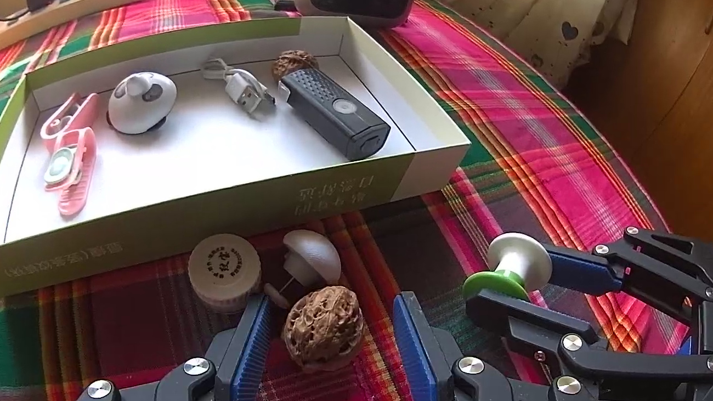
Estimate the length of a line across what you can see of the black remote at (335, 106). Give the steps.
Real size ≈ 2.8 cm
Endpoints: (316, 131), (348, 92)
Size in pixels = √((348 − 316)² + (131 − 92)²) = 50 px
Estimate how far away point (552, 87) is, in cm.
32.6
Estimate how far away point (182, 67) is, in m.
0.199
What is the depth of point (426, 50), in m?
0.293
